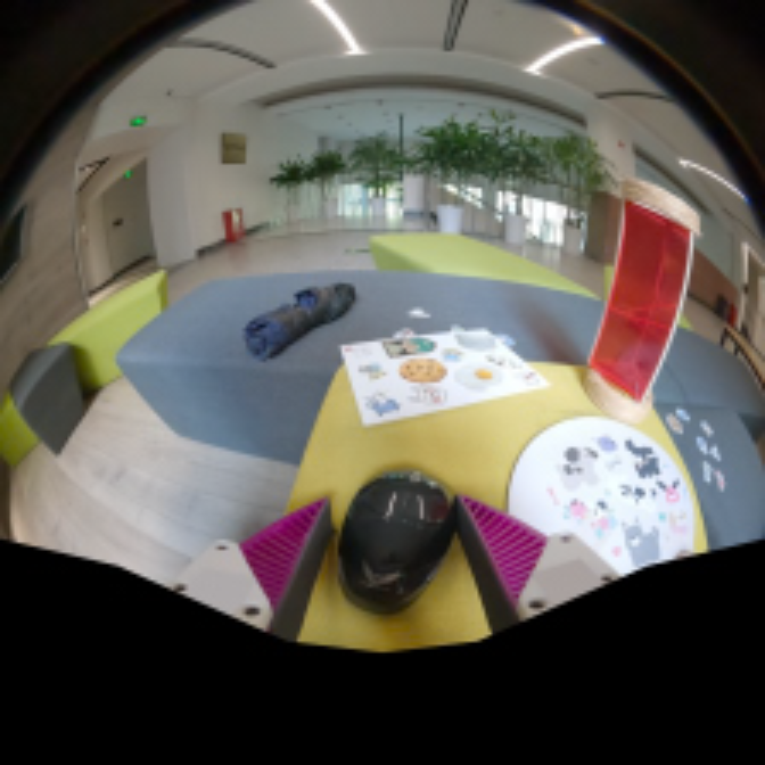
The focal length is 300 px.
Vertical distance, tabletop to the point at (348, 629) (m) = 0.000
